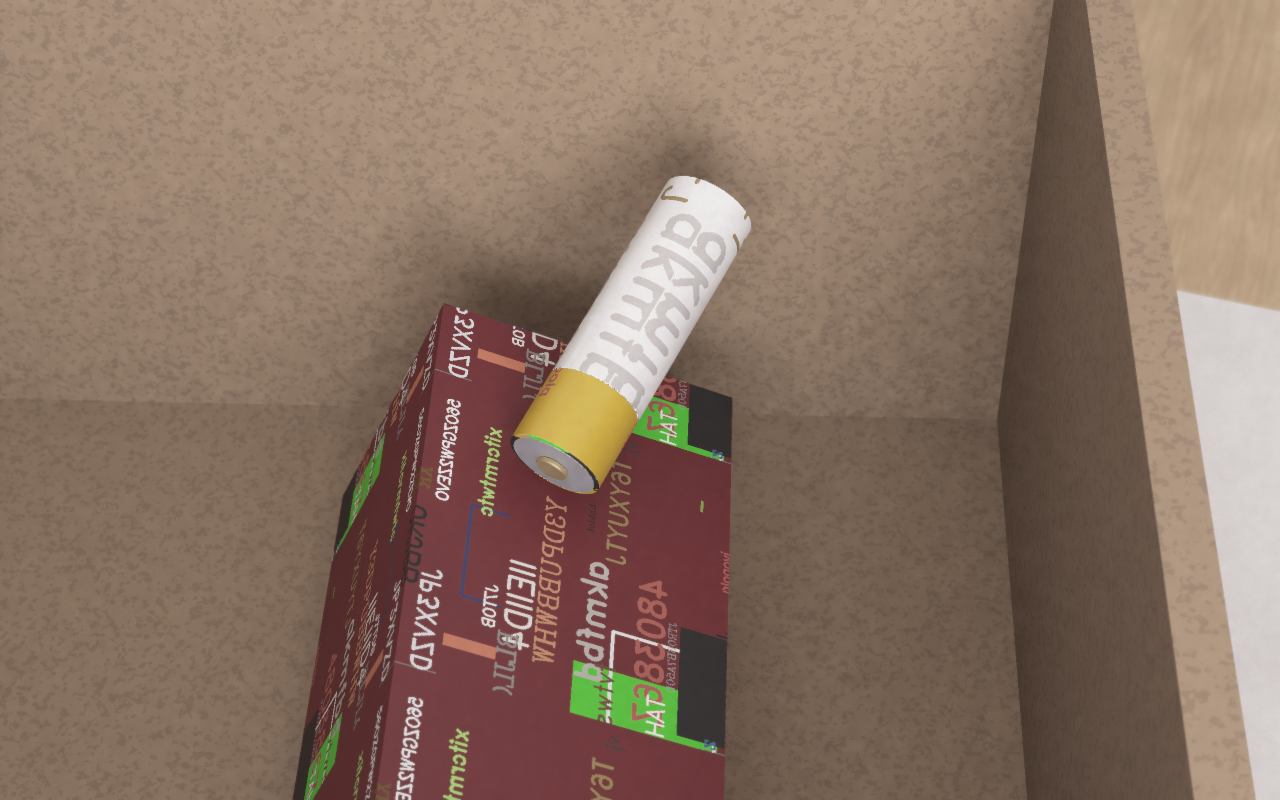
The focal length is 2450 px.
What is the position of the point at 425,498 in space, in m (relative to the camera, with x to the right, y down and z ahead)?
(-0.044, 0.020, 0.498)

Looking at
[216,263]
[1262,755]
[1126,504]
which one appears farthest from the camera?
[216,263]

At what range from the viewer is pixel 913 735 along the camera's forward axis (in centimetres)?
56.9

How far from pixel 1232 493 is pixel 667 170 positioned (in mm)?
170

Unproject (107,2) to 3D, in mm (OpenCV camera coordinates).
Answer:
(-120, -89, 550)

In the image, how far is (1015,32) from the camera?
1.790ft

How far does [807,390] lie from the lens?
63.3 centimetres

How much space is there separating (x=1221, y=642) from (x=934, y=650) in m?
0.211

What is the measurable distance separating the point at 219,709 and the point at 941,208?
0.209 metres

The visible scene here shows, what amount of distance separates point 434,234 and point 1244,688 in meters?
0.223

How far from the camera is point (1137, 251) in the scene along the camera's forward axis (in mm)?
438

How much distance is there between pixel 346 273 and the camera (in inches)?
23.97

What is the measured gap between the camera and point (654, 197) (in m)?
0.586

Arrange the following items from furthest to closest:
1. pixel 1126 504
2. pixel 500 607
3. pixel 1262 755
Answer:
pixel 1262 755, pixel 500 607, pixel 1126 504

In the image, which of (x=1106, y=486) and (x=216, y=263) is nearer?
(x=1106, y=486)

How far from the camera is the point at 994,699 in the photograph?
0.576 meters

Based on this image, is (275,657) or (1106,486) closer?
(1106,486)

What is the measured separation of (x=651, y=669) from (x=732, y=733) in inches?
3.25

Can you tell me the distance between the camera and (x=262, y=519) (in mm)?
618

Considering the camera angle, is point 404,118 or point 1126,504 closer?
point 1126,504

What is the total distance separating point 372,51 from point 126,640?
15.5 centimetres

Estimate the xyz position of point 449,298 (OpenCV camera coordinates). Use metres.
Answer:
(-0.048, -0.025, 0.614)

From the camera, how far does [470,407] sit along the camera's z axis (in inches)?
20.45
